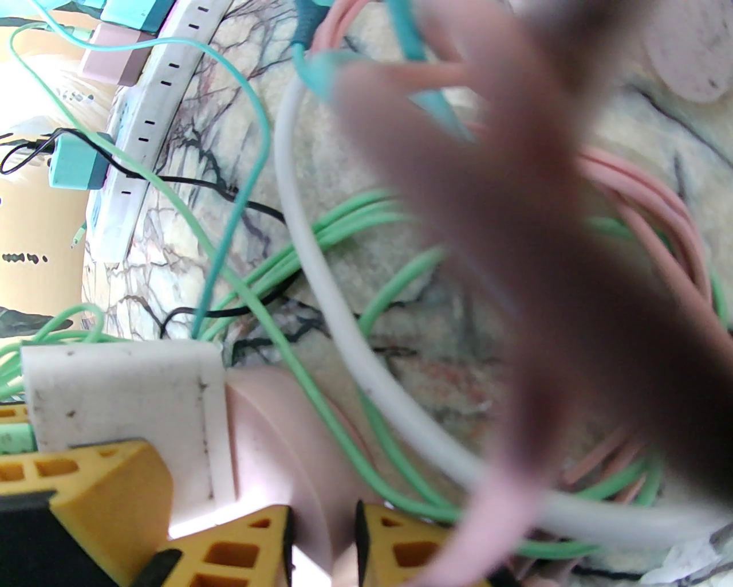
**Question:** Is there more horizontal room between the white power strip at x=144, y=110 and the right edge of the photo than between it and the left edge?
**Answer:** Yes.

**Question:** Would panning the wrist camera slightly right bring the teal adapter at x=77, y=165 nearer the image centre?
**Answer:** No.

